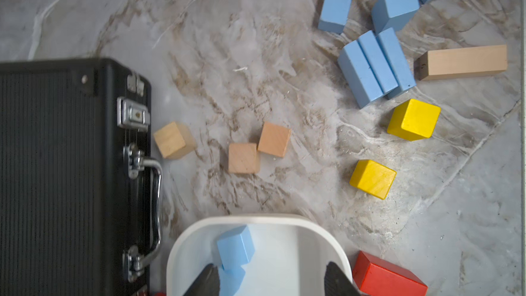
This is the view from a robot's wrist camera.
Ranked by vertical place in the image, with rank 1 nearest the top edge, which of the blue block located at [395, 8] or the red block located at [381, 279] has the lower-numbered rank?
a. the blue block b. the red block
a
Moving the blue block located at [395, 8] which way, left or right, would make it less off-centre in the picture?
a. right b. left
b
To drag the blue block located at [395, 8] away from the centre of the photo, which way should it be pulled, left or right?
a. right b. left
a
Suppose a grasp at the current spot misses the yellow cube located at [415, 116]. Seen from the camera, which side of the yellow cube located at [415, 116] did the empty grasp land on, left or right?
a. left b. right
a
